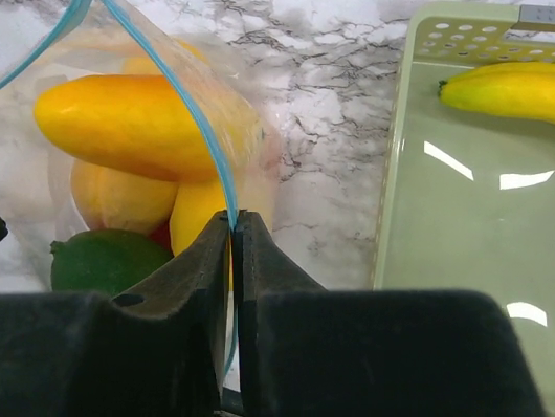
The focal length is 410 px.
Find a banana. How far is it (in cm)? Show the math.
Position in the image: (545, 94)
Opposite edges: (510, 116), (519, 69)
Span in pixels = sqrt((519 - 510)**2 + (116 - 69)**2) = 48 px
Real span ~ 3.2 cm
Depth = focal length * real span / span in pixels = 410 * 3.2 / 48 = 27.3 cm
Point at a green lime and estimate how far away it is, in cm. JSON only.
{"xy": [105, 260], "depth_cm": 21.4}
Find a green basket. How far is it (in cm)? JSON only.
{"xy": [484, 197], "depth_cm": 32.7}
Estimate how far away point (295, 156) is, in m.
0.353
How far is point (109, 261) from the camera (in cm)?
21.4
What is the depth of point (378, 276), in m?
0.262
